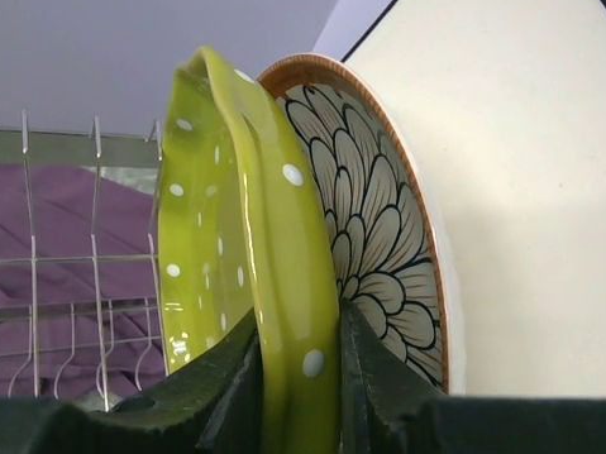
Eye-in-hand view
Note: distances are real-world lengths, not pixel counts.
### Can you measure point (329,361) to point (284,42)? No need to be exact. Don't use digits.
Fifty centimetres

### Q: distance between point (100,48) and point (215,419)? No need to be exact. Don't use digits.
Fifty-three centimetres

### Depth of point (113,20) from the viewer? No need to be exact. Don't use digits.
Fifty centimetres

### Please give distance of point (113,20) from point (316,129). No need to be exact. Don't use digits.
Thirty-seven centimetres

### How far is point (100,48) from me, looking through this camera? No need to be exact. Don't use digits.
Fifty-two centimetres

### checking depth order, point (329,361) or point (316,129) nearer the camera?
Point (329,361)

### Tell me how far into the scene point (89,404) sits, measured from the camera. No need to be exact. Don't use digits.
Fifty-two centimetres

### So how far away from us is point (284,42) in this picture? No need to be exact. Don't use digits.
Fifty-five centimetres

